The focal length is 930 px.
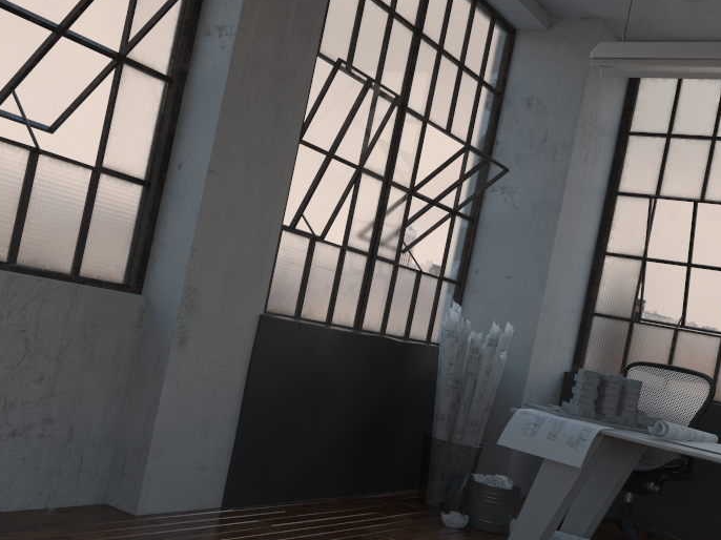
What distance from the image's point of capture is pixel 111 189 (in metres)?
3.74

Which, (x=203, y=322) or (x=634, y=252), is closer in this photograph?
(x=203, y=322)

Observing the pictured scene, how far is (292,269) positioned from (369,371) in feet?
2.45

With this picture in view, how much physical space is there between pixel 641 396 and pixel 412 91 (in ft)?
7.87

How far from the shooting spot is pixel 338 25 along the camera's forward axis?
16.0 feet

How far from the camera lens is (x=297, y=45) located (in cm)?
421

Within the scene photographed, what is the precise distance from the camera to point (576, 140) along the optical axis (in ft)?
20.7

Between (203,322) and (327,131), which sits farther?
(327,131)

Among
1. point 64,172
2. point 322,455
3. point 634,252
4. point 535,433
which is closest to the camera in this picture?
point 64,172

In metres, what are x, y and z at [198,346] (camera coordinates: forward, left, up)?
(3.93, 0.69, -0.32)

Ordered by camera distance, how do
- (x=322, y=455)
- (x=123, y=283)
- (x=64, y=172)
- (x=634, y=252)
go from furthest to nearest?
(x=634, y=252), (x=322, y=455), (x=123, y=283), (x=64, y=172)

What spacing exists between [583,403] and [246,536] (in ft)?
6.48

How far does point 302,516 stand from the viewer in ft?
14.4

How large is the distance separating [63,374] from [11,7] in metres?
1.37

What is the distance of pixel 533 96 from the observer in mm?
6467

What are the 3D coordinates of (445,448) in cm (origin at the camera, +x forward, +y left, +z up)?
(534, -48, -102)

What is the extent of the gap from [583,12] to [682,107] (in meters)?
1.11

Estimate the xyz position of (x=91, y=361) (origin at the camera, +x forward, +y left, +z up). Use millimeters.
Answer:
(3674, 1075, -368)

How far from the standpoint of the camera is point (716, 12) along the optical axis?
19.3ft

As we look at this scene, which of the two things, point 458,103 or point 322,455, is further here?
point 458,103

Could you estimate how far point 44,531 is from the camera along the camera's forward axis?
3269mm

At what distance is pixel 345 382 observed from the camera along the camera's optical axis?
4928 mm

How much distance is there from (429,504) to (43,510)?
2.43 meters
